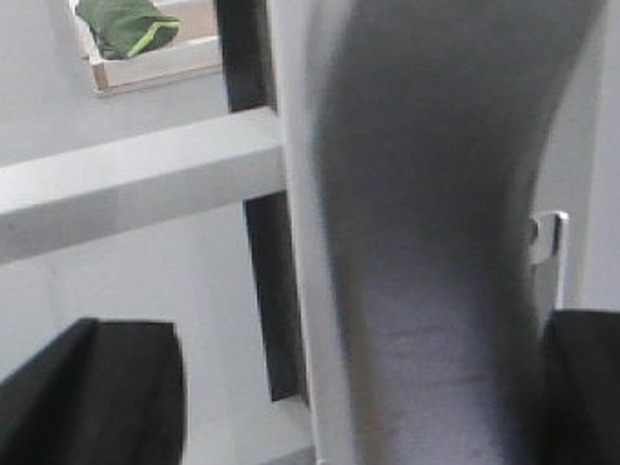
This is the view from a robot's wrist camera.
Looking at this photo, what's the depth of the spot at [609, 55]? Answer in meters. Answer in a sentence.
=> Looking through the camera, the spot at [609, 55] is about 0.265 metres away.
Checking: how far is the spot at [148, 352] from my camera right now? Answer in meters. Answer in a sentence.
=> Judging by eye, the spot at [148, 352] is 0.106 metres from the camera.
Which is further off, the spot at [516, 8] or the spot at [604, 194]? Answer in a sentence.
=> Out of the spot at [516, 8] and the spot at [604, 194], the one further from the camera is the spot at [604, 194].
